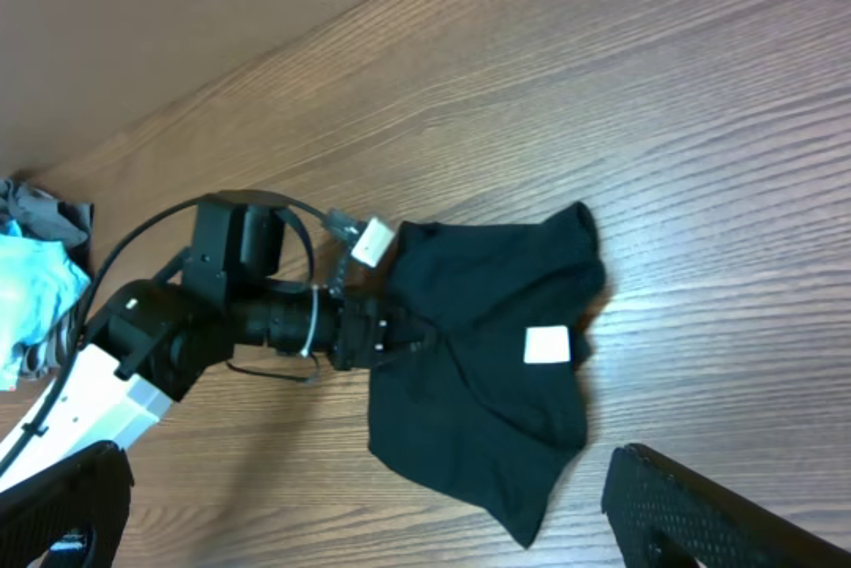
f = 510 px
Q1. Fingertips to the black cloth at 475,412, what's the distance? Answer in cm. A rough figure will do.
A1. 39

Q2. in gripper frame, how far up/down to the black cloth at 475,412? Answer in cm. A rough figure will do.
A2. down by 23

